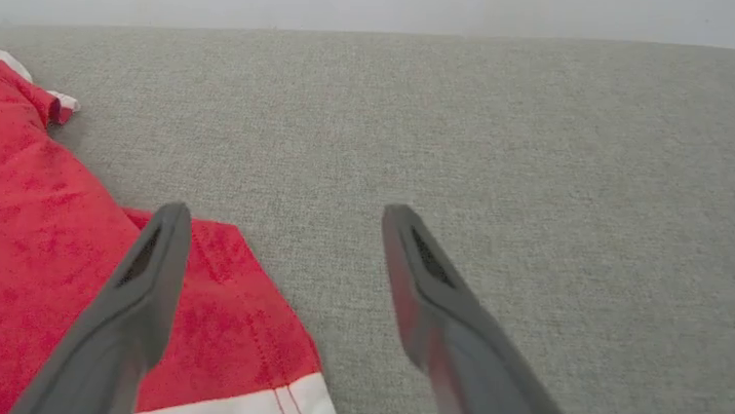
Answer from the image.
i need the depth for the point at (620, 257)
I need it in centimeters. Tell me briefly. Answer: The estimated depth of the point at (620, 257) from the camera is 24.2 centimeters.
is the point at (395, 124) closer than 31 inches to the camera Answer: yes
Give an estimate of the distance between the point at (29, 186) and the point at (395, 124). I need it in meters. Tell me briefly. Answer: Between the point at (29, 186) and the point at (395, 124), the distance is 0.203 meters.
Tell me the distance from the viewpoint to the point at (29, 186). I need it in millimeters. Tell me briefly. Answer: From the viewpoint of this photo, the point at (29, 186) is 206 millimeters away.
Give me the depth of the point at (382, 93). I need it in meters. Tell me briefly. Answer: The point at (382, 93) sits 0.346 meters from the camera.
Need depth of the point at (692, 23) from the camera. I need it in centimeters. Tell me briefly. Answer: The distance between the lens and the point at (692, 23) is 58.9 centimeters.
